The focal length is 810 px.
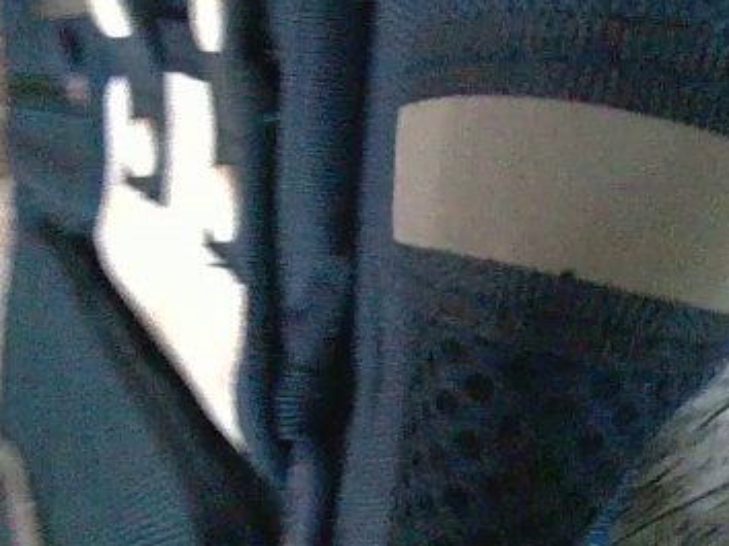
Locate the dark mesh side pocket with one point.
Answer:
[557,411]

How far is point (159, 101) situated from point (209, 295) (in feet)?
0.165

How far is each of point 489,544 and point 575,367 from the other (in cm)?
1.5

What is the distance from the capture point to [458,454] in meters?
0.059

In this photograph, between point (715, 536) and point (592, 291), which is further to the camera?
point (715, 536)

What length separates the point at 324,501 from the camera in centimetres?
13.5

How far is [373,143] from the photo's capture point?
12.2 cm

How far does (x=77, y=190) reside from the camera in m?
0.258

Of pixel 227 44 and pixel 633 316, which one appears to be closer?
pixel 633 316

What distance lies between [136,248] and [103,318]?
0.096ft

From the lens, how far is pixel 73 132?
0.260 m

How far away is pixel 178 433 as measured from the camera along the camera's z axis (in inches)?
7.07

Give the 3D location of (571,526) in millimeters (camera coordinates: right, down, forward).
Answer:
(16, 19, 59)

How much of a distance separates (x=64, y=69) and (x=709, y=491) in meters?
0.226

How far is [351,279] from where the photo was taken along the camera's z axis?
128 mm

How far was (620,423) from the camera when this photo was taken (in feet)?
0.186

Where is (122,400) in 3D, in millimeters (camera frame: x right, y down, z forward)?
(-60, 32, 202)

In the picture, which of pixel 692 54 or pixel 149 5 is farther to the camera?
pixel 149 5
